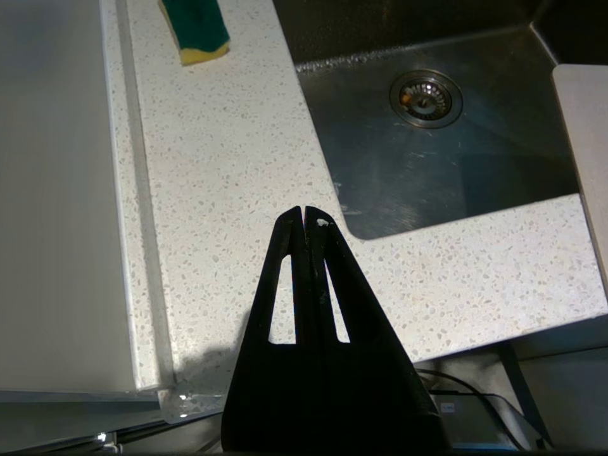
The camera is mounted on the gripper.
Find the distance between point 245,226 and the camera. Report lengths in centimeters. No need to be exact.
The depth is 34 centimeters.
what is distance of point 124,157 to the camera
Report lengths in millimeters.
It's roughly 319 millimeters from the lens.
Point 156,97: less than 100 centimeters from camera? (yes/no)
yes
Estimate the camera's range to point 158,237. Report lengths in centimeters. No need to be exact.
Approximately 34 centimeters.
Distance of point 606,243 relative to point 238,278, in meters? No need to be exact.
About 0.30 meters, straight-line.
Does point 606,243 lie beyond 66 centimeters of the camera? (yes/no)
no
